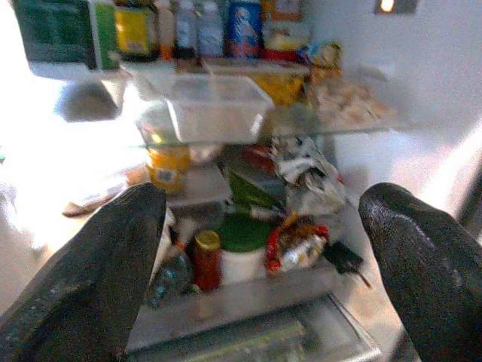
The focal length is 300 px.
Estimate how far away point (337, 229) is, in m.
0.499
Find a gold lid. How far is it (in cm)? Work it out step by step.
Pixel: (208, 240)
Edge pixels: (196, 240), (219, 240)
Size in pixels = 219 - 196 = 23 px
Actual size ≈ 3.4 cm
Depth = focal length × actual size / size in pixels = 300 × 3.4 / 23 = 44.3 cm
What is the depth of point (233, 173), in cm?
52.1
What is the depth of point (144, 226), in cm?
8.1
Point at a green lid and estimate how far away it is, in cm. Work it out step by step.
Pixel: (243, 234)
Edge pixels: (218, 228), (265, 242)
Size in pixels = √((265 - 218)² + (242 - 228)²) = 49 px
Actual size ≈ 7.8 cm
Depth = focal length × actual size / size in pixels = 300 × 7.8 / 49 = 47.8 cm
